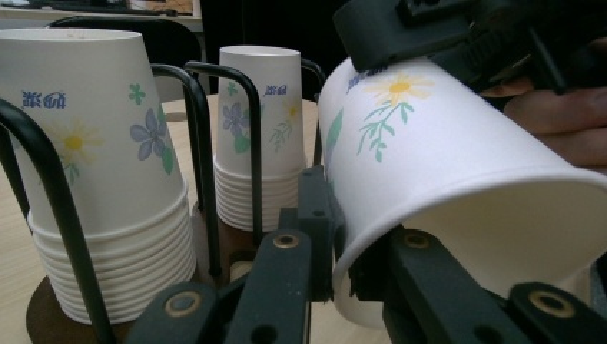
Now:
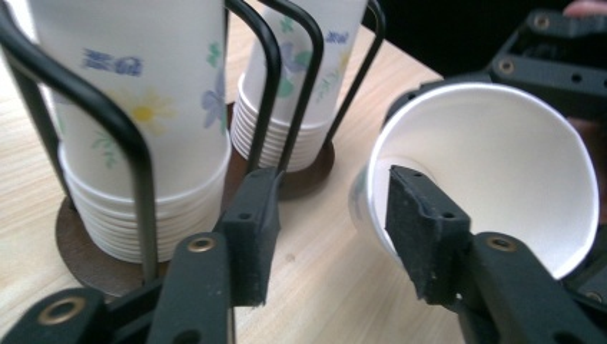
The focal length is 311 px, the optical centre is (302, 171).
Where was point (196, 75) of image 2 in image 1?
[120, 108]
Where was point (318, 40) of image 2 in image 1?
[250, 89]
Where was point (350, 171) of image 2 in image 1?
hidden
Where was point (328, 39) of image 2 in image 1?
[267, 92]
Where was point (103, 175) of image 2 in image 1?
[52, 213]
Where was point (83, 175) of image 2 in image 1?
[39, 219]
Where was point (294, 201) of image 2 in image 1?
hidden
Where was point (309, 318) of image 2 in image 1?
out of view
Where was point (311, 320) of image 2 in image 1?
out of view
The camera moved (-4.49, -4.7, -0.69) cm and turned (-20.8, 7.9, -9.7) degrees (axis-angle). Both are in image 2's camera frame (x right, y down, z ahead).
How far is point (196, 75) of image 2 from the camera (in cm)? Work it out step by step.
In image 1: (120, 108)
Lens distortion: small
Without the rotation = (120, 108) rotated by (20.8, -7.9, 9.7) degrees = (42, -87)
Disparity in y = -87 − 75 = -162 px
Pixels from centre = -87 − 171 = -258 px
Depth = (focal length × move down − pixels from centre × move ahead) ÷ disparity = (311 × (-4.7) − (-258) × (-0.69)) ÷ (-162) = (-1461.7 − 178.02) ÷ (-162) = -1639.72 ÷ (-162) = 10.1 cm
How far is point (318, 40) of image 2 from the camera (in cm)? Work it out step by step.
In image 1: (250, 89)
Lens distortion: small
Without the rotation = (250, 89) rotated by (20.8, -7.9, 9.7) degrees = (219, -71)
Disparity in y = -71 − 40 = -111 px
Pixels from centre = -71 − 171 = -242 px
Depth = (focal length × move down − pixels from centre × move ahead) ÷ disparity = (311 × (-4.7) − (-242) × (-0.69)) ÷ (-111) = (-1461.7 − 166.98) ÷ (-111) = -1628.68 ÷ (-111) = 14.7 cm
